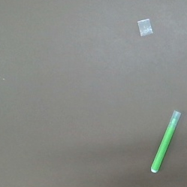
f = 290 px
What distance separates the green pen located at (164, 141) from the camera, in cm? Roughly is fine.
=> Approx. 56 centimeters.
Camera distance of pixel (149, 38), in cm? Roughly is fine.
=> Approx. 56 centimeters.
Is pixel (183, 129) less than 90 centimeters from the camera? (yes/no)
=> Yes.
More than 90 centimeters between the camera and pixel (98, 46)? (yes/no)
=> No.
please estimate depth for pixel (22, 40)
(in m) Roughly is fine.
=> Approx. 0.62 meters.
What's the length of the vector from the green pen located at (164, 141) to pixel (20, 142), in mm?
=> Approx. 297 millimeters.
